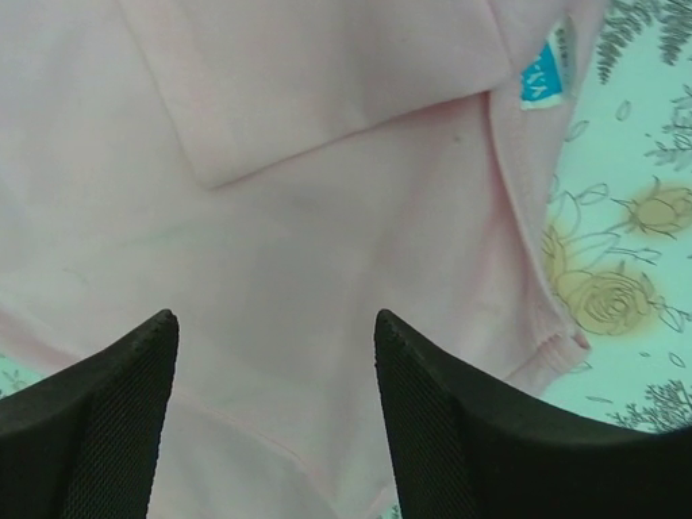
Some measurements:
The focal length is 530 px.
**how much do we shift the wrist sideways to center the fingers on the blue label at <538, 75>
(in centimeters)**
9.0 cm to the right

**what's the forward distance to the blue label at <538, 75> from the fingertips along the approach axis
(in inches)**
3.2 in

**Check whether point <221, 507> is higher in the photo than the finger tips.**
no

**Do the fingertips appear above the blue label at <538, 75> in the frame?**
no

